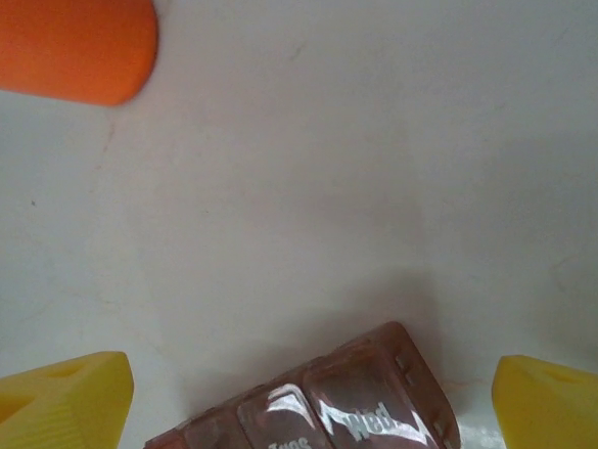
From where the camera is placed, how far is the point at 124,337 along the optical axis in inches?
7.30

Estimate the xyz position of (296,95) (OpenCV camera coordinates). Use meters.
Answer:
(-0.001, -0.041, 0.129)

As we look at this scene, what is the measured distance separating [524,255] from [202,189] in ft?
0.359

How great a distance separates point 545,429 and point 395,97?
87mm

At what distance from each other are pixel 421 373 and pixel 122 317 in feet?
0.452

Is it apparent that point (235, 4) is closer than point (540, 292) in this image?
No

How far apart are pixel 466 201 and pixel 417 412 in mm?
56

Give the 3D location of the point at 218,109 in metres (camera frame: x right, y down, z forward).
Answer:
(-0.029, -0.041, 0.145)

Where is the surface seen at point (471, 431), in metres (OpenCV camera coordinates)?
(0.049, 0.059, 0.112)

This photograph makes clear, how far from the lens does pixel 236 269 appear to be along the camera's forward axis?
0.148 m

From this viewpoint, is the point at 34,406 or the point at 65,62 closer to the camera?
the point at 34,406

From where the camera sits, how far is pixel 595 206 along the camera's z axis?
3.67 inches

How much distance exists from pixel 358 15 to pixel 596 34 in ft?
0.197

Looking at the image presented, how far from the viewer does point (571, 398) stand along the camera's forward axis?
0.222 ft

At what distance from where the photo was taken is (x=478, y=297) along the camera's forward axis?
0.108 m

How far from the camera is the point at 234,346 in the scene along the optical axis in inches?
6.02

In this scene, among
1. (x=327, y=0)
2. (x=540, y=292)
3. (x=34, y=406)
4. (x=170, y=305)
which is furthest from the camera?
(x=170, y=305)

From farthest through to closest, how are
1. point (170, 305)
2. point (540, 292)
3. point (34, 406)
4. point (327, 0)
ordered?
point (170, 305) → point (327, 0) → point (540, 292) → point (34, 406)

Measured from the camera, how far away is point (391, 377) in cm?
10.0

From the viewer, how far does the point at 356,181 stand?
122 millimetres

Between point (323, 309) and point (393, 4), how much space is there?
0.307 feet

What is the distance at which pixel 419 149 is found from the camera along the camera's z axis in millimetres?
112

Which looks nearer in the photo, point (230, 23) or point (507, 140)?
point (507, 140)
